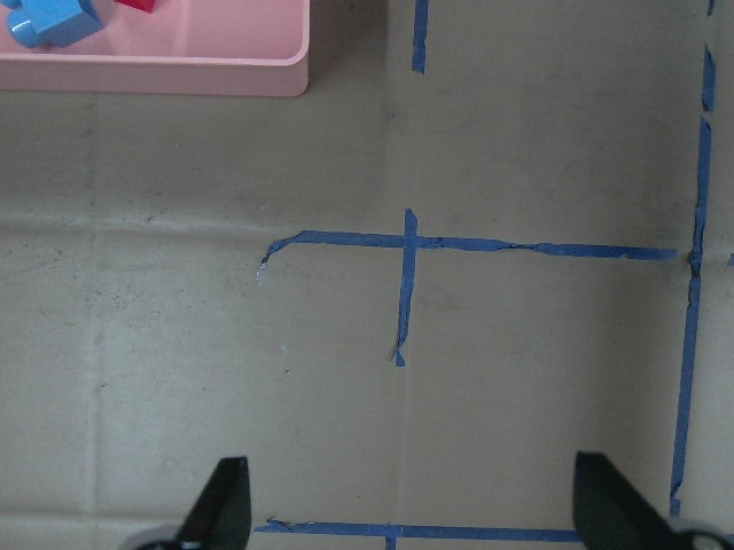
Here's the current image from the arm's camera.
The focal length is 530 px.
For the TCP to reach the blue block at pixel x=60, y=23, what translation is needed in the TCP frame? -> left: 23.2cm; up: 21.1cm; forward: 24.0cm
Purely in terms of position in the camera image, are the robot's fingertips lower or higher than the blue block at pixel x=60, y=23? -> lower
